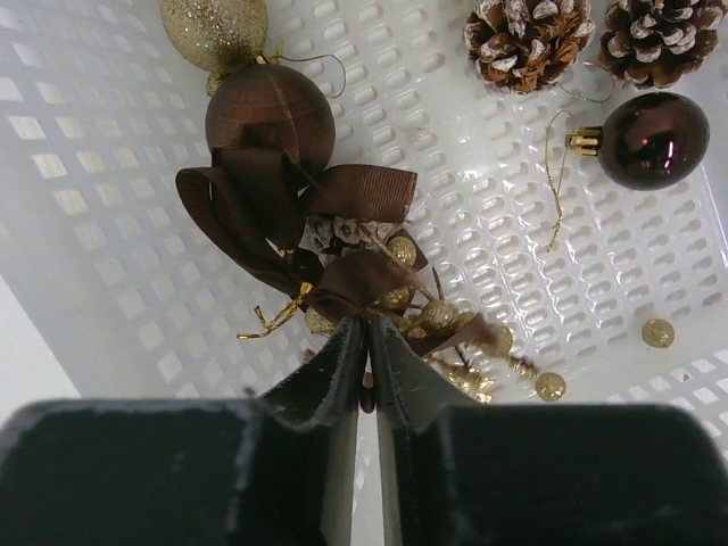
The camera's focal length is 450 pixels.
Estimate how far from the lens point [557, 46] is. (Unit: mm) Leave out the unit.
155
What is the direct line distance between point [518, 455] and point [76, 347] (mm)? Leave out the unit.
113
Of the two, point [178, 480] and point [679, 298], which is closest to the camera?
point [178, 480]
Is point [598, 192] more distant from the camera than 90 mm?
yes
